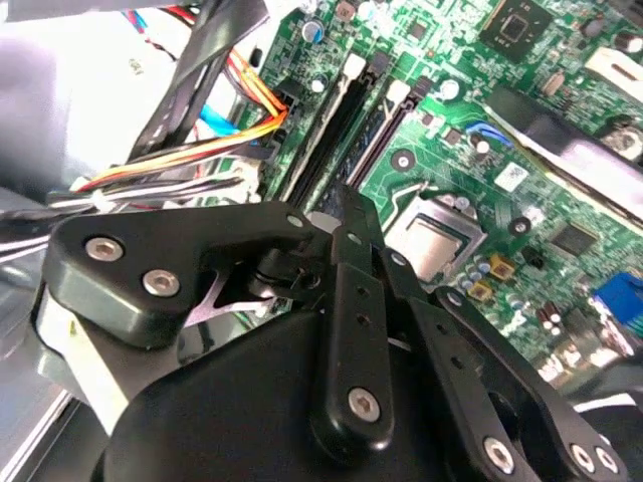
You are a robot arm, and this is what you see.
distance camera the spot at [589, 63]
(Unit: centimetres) approx. 16.5 cm
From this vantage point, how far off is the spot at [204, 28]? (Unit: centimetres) approx. 11.4 cm
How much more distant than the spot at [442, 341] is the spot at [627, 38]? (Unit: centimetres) approx. 6.5 cm
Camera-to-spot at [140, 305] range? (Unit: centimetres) approx. 6.9 cm
